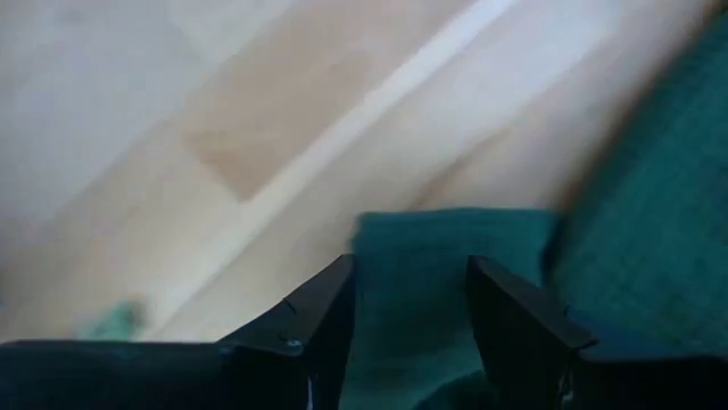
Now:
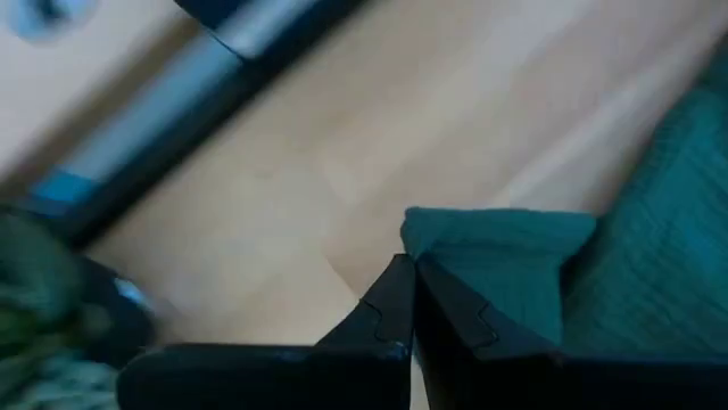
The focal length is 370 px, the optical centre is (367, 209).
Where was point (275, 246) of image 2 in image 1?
[106, 122]
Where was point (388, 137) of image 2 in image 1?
out of view
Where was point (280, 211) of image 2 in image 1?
[107, 68]
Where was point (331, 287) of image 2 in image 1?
[194, 178]
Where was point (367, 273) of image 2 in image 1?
[245, 158]
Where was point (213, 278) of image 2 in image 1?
[9, 171]
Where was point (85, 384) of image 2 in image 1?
out of view
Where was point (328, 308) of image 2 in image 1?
[191, 206]
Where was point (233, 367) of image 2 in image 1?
on the gripper
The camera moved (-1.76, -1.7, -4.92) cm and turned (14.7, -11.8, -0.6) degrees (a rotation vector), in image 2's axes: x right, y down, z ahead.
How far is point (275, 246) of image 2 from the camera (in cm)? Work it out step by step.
Same point in image 1: (106, 122)
Lens distortion: small
With the camera's turn undone = (106, 122) rotated by (-14.7, 11.8, 0.6) degrees = (212, 221)
Disparity in x = 212 − 275 = -63 px
Pixels from centre = 212 − 367 = -155 px
Depth = (focal length × move right − pixels from centre × move ahead) / disparity = (370 × (-1.76) − (-155) × (-4.92)) / (-63) = (-651.2 − 762.6) / (-63) = -1413.8 / (-63) = 22.4 cm
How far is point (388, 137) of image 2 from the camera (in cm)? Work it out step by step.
Same point in image 1: out of view, so can't triangulate
Depth ≈ 21.8 cm
